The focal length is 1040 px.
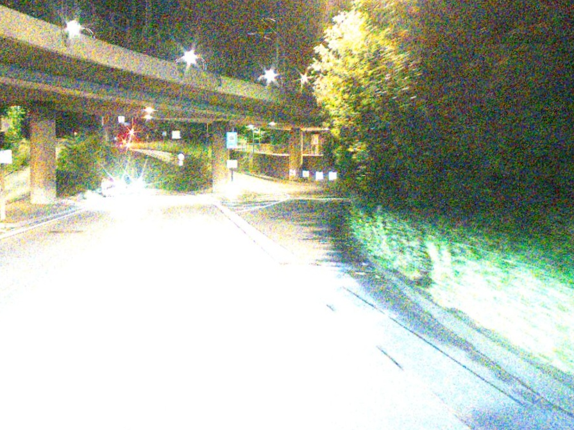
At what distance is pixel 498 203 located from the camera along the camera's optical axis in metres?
13.2

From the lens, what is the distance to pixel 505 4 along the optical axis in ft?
42.8

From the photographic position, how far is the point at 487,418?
7.11m

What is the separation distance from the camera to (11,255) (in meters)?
21.2

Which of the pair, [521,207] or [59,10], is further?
[59,10]

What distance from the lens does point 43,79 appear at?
139 ft

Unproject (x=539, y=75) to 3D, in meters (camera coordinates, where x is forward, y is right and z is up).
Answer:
(10.67, 2.55, 1.36)

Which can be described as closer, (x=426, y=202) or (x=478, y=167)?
(x=478, y=167)

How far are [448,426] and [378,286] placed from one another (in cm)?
897

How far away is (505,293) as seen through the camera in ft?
33.5

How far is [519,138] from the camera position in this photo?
36.6 ft

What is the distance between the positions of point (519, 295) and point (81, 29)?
34892 millimetres

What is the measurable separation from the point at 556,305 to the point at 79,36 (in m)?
35.1

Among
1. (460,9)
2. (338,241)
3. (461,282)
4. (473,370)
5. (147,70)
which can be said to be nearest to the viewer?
(473,370)

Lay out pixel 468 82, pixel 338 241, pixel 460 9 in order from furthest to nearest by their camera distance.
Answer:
pixel 338 241 → pixel 460 9 → pixel 468 82

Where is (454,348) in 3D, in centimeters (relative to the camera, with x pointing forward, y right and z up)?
(995, 157, -121)

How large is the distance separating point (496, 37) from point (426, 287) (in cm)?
332

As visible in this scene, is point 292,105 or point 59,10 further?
point 292,105

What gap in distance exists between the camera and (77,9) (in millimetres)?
41695

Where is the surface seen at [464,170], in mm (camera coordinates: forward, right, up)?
(14485, 2438, 583)

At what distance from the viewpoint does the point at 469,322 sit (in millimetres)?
10591

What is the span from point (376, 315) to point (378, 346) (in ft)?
7.32

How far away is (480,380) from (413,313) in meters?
4.18
